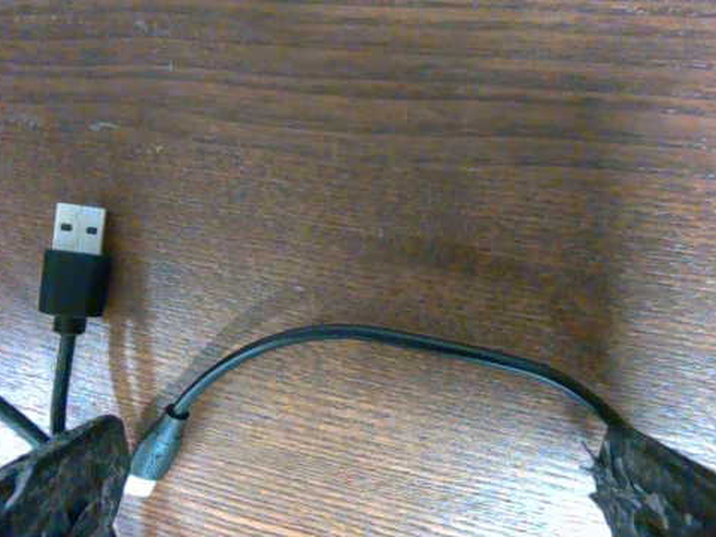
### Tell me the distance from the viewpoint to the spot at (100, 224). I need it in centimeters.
It's about 13.2 cm away.

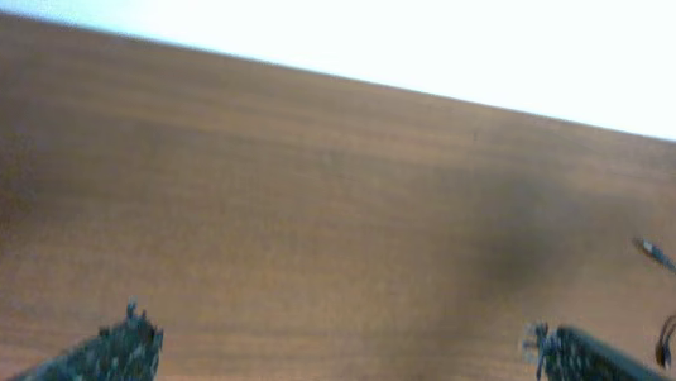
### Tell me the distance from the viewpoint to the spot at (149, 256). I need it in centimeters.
It's about 40.5 cm away.

